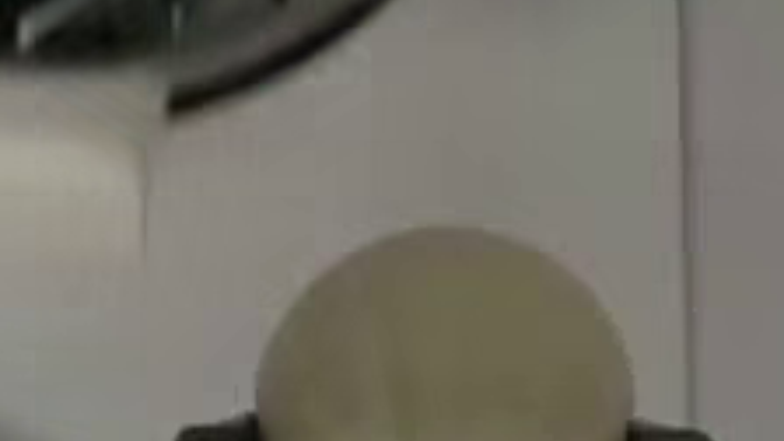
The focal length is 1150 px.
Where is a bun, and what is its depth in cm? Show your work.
Pixel: (449, 390)
Opposite edges: (257, 390), (631, 390)
Size in pixels = 631 - 257 = 374 px
Real size ≈ 7.6 cm
Depth = focal length * real size / size in pixels = 1150 * 7.6 / 374 = 23.4 cm
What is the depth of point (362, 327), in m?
0.231
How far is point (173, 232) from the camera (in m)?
0.477
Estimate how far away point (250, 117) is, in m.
0.491
